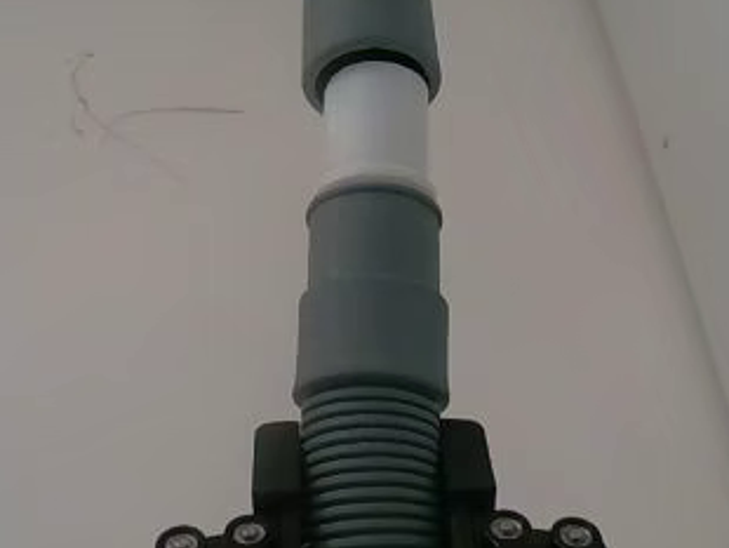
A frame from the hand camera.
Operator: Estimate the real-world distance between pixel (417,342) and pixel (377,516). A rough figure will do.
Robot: Roughly 3 cm.
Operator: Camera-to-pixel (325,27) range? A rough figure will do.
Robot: Depth: 19 cm.
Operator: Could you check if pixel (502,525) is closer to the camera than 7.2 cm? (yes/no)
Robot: No.
